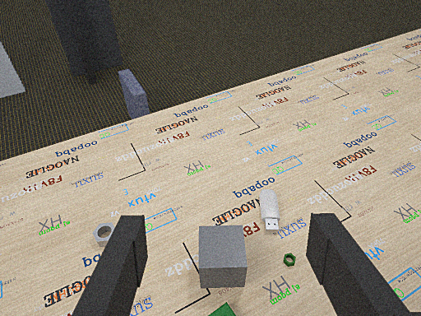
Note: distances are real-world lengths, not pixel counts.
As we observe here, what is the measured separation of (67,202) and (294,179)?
24.3cm

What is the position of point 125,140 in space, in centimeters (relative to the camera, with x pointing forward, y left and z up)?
(39.0, 10.8, 2.2)

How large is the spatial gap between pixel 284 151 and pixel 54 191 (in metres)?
0.26

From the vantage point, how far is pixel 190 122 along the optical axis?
414 millimetres

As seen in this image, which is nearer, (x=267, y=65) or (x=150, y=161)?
(x=150, y=161)

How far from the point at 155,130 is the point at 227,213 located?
6.27 inches

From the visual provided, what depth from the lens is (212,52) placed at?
2401 mm

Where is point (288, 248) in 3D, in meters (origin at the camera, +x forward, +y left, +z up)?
(0.281, -0.072, -0.082)

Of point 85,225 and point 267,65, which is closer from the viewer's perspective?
point 85,225

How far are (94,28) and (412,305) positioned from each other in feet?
7.38

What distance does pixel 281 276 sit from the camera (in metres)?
0.26

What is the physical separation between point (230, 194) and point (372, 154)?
18.1 centimetres

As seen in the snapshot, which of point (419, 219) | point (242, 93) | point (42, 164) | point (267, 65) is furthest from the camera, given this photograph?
point (267, 65)

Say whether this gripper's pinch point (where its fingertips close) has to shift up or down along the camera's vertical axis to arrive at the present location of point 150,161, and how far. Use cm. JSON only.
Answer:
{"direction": "up", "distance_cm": 3.3}

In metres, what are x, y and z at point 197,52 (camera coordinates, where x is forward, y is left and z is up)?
(2.416, 0.106, 0.827)

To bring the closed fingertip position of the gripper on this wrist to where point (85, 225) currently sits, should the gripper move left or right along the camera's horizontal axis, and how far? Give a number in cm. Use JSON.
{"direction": "left", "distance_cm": 13.1}

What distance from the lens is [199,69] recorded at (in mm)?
2225

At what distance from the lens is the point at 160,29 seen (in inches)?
107.39

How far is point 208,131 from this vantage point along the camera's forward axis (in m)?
0.40

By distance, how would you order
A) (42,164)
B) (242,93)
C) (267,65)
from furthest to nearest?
(267,65) → (242,93) → (42,164)

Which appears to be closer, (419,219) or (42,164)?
(419,219)

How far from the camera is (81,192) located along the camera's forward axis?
1.087 ft

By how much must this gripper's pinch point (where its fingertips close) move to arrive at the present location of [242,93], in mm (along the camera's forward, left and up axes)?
(314, -39, 133)

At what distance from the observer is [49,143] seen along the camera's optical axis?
1688mm

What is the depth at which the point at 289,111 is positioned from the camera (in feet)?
1.40

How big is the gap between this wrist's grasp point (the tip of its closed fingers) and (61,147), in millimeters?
309

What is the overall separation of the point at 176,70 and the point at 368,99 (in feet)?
6.30
